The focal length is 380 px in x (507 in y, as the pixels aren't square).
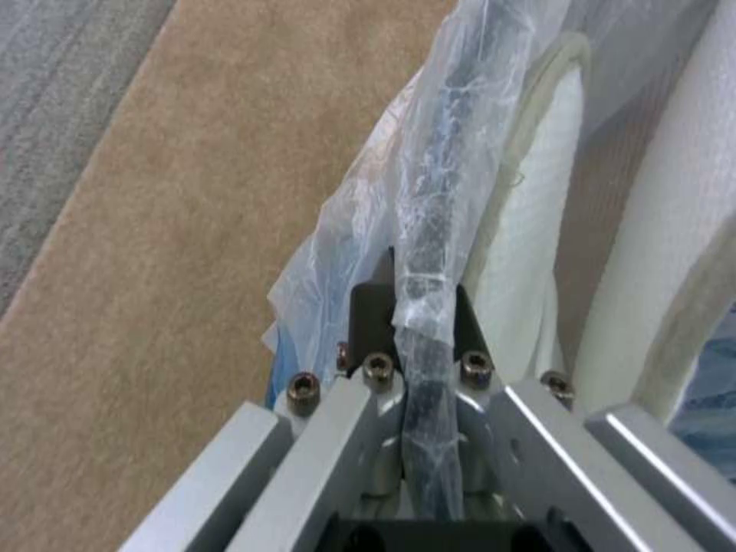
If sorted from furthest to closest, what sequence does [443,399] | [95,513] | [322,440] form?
1. [95,513]
2. [443,399]
3. [322,440]

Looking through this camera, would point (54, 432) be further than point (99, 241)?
No

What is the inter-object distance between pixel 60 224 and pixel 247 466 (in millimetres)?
491

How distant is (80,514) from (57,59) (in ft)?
1.491

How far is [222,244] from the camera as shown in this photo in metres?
0.451

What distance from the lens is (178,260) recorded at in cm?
43.5

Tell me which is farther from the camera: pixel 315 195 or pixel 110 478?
pixel 315 195

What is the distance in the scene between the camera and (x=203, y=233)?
17.82 inches

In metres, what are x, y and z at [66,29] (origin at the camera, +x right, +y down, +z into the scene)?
(-0.432, -0.267, 0.534)

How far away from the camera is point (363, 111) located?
0.567 meters

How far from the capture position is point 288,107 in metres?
0.546

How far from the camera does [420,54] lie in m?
0.636

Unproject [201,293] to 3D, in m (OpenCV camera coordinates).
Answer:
(-0.189, 0.013, 0.425)

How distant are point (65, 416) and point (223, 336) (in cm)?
15.3

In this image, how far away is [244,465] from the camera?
0.235 ft

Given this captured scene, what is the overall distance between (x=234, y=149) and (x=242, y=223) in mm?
90

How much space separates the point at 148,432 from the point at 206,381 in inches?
2.46

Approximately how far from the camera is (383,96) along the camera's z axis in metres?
0.584

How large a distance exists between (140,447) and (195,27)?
469mm

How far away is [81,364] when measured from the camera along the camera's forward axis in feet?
1.242

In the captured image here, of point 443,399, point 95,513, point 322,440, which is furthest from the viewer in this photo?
point 95,513

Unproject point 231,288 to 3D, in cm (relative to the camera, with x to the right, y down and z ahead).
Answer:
(-15.7, 0.9, 43.4)

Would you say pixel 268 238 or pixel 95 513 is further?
pixel 268 238
